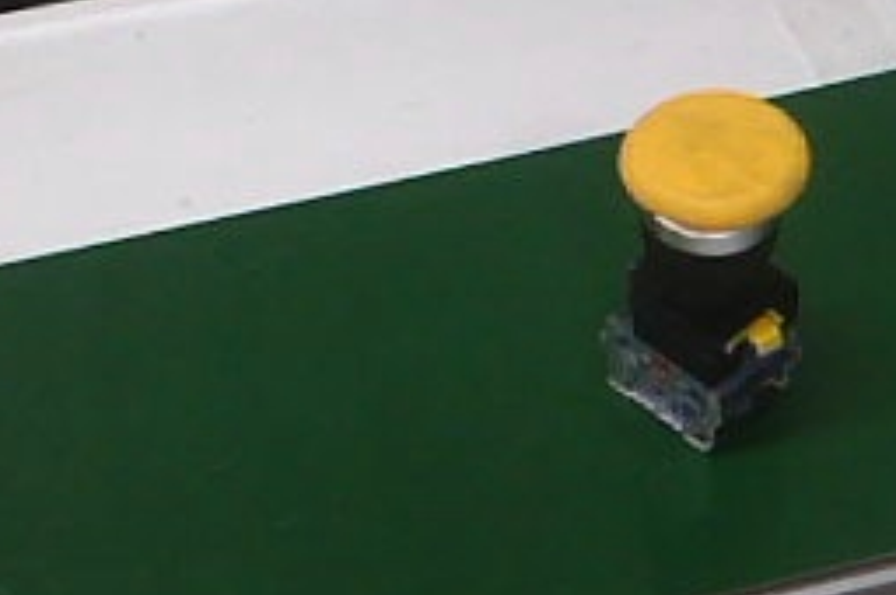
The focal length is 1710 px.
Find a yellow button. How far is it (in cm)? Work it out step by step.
Location: (712, 162)
Opposite edges: (621, 161), (810, 161)
Apparent span = 810 - 621 = 189 px
True span ≈ 3.7 cm
Depth = focal length × true span / apparent span = 1710 × 3.7 / 189 = 33.5 cm
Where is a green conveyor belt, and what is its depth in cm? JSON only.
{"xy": [64, 505], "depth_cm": 39.4}
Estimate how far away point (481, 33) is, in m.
0.597
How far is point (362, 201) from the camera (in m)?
0.449
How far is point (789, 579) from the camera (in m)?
0.368
